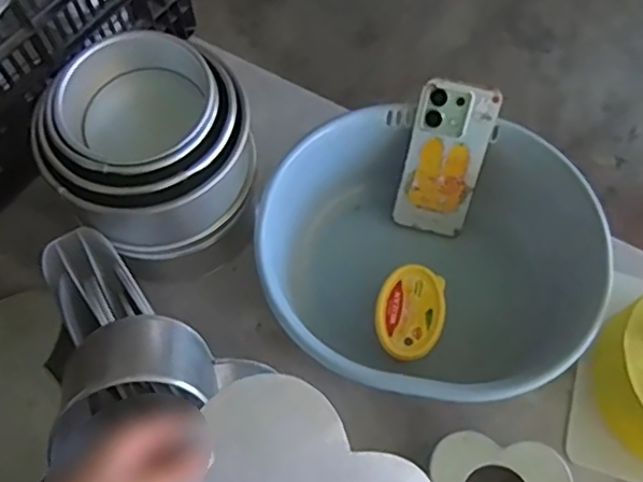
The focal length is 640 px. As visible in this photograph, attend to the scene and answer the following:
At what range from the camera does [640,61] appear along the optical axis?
1.570m

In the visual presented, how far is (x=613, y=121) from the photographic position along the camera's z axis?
5.145 feet

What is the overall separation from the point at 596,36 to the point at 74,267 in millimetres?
1499

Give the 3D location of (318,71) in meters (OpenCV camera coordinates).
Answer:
(-0.007, -0.467, 1.769)

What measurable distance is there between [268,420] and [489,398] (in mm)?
205

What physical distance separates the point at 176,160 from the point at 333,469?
282mm

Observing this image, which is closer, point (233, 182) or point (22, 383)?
point (233, 182)

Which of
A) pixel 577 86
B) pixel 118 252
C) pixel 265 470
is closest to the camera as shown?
pixel 265 470

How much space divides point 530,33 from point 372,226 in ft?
4.025

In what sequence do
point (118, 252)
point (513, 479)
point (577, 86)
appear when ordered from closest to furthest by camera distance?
point (513, 479), point (118, 252), point (577, 86)

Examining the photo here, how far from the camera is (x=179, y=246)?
0.608 meters

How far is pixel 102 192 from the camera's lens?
1.772ft

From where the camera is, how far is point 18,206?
732mm

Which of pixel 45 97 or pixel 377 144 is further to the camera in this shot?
pixel 377 144

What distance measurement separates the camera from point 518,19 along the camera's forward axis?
1725 mm

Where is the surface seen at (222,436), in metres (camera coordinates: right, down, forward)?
(-0.065, 0.127, 0.417)

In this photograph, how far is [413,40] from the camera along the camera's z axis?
1754mm

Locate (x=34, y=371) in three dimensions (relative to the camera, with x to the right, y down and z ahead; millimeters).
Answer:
(-346, 158, 774)

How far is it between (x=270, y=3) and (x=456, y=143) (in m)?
1.281

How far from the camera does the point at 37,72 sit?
2.148ft

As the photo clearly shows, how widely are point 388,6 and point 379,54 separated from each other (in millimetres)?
131

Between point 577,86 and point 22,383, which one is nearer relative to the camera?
point 22,383

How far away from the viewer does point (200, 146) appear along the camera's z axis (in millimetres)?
552
